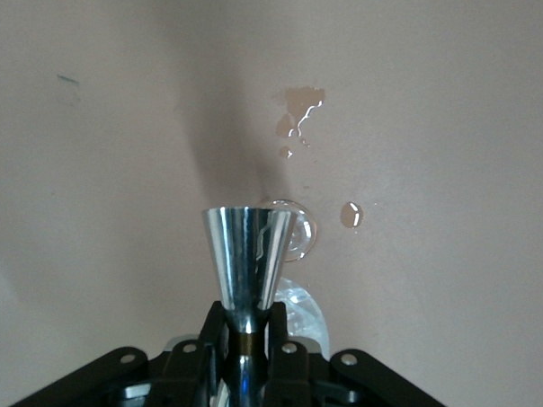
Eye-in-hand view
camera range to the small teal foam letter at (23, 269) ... small teal foam letter not visible
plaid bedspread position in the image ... no plaid bedspread in this image
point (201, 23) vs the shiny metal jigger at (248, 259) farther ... point (201, 23)
